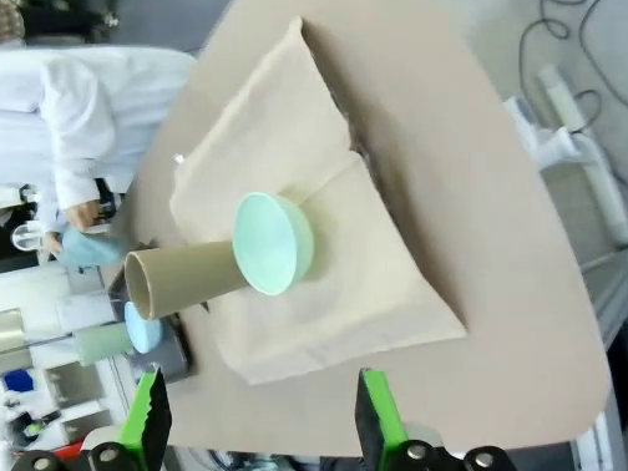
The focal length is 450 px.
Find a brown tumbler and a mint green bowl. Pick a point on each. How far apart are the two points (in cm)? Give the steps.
Brown tumbler: pixel (170, 279), depth ≈ 52.6 cm
Mint green bowl: pixel (272, 232), depth ≈ 51.4 cm
Difference across the image ≈ 13.1 cm
Depth difference = 52.6 − 51.4 = 1.2 cm
Straight-line distance = √(difference across the image² + depth difference²) = √(13.1² + 1.2²) = 13.2 cm
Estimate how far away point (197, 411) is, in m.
0.907
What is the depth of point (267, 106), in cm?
50.7
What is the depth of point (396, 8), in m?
0.351
